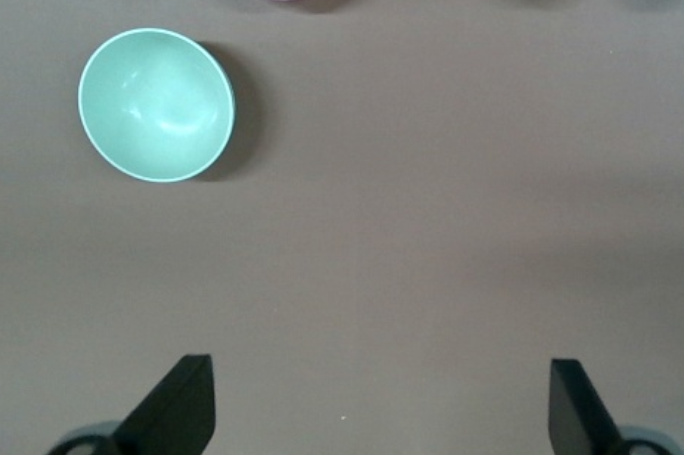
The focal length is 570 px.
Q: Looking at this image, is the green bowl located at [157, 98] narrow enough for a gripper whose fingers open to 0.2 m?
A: Yes
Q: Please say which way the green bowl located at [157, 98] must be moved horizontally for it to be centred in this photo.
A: right
